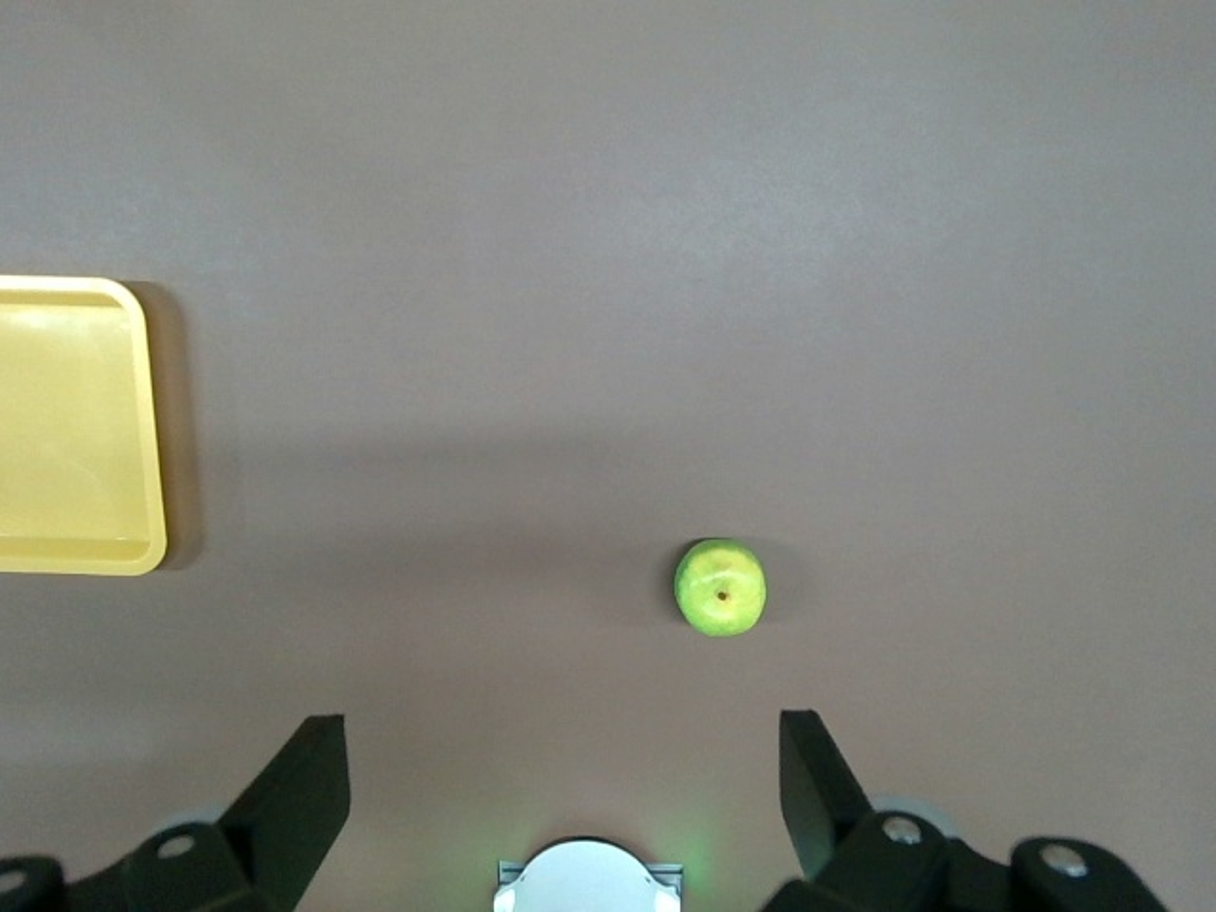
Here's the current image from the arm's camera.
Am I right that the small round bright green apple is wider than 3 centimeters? Yes.
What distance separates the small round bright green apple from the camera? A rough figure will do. About 60 centimeters.
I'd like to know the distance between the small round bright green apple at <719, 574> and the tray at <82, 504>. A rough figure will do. About 59 centimeters.
